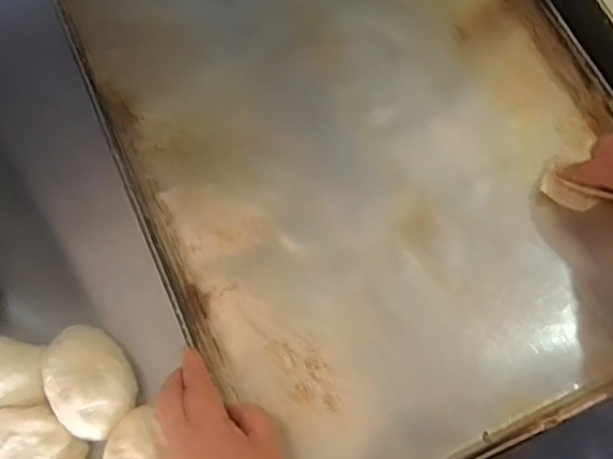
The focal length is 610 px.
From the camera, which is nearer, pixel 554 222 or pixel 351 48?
pixel 554 222

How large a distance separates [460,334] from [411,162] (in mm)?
159

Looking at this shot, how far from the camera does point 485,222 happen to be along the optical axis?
505mm

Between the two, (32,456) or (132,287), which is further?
(132,287)

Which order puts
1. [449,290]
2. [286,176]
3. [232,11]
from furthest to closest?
[232,11] → [286,176] → [449,290]

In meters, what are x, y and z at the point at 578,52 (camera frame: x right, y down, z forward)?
(0.241, -0.154, 0.524)

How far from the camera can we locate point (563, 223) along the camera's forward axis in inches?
19.61

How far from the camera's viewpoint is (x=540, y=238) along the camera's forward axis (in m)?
0.488

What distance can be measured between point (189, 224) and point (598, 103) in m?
0.369

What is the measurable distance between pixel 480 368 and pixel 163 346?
0.907 feet

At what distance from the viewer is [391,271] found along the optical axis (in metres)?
0.506

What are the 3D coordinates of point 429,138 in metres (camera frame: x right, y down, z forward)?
(0.112, -0.080, 0.542)

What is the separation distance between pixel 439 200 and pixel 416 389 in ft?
0.535

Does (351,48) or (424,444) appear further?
(351,48)

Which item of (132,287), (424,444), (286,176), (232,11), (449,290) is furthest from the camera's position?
(132,287)

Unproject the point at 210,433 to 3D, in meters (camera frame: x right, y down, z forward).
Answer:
(-0.062, 0.136, 0.404)

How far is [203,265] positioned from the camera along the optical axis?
1.696 ft

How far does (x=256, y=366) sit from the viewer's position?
48.0cm

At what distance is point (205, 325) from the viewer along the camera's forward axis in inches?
19.55

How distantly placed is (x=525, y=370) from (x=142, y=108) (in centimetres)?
40.6

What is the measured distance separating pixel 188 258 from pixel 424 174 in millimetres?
214

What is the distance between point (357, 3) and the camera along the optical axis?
0.604 metres

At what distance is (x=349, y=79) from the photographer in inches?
22.79
